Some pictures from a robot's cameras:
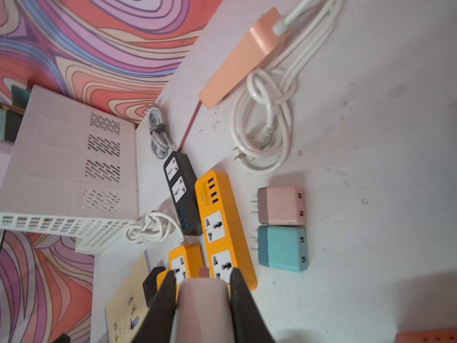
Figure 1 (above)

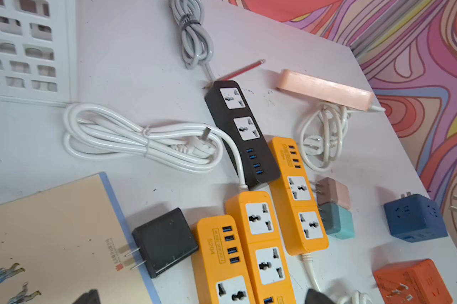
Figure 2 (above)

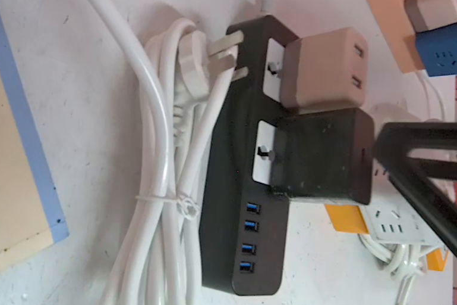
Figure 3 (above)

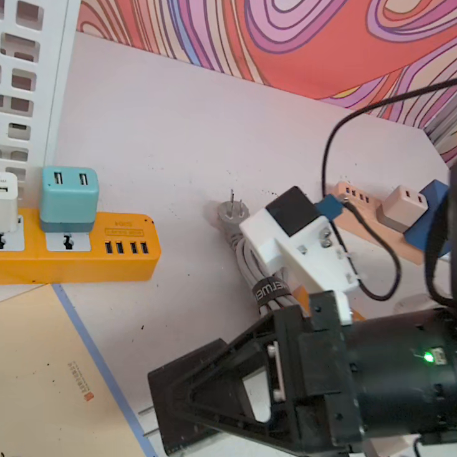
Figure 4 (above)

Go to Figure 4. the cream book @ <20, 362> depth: 30 cm
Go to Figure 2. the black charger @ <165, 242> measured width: 5 cm
